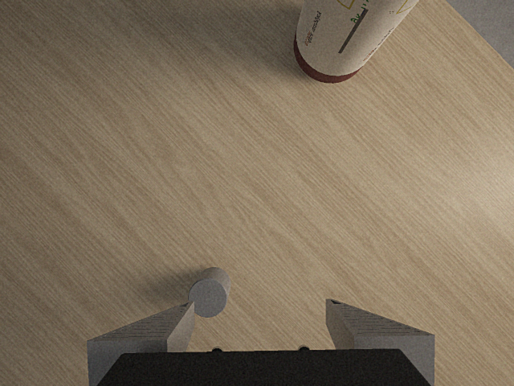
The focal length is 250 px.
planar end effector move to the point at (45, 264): Left: 19.1 cm; up: 0.3 cm.
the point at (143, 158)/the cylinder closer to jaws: The cylinder.
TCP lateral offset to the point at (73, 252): Left: 16.6 cm.
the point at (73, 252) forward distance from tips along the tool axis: 7.8 cm.
